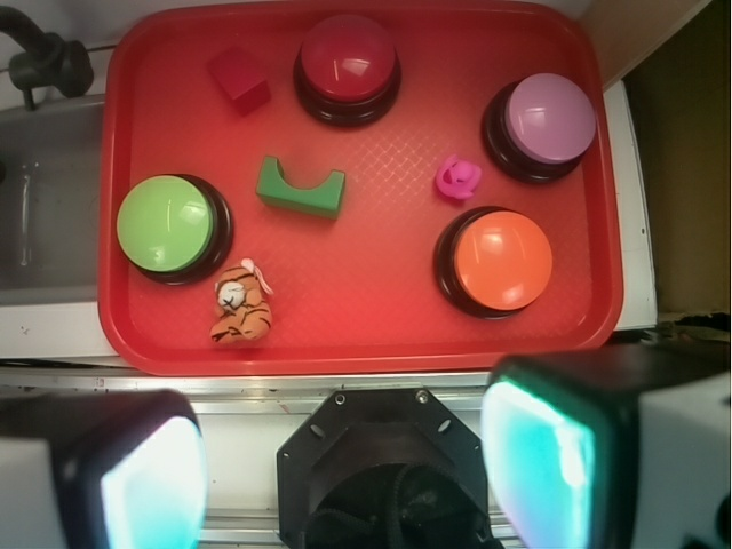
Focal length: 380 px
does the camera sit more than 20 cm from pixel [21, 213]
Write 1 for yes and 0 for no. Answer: 1
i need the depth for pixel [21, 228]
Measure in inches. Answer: Pixel [21, 228] sits about 12.2 in away.
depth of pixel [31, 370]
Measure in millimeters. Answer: Estimated at 294 mm.
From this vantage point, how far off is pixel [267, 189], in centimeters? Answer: About 27.1 cm from the camera.
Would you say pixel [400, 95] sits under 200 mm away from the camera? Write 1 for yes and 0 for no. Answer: 0
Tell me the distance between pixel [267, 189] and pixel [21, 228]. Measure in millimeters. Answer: approx 234 mm
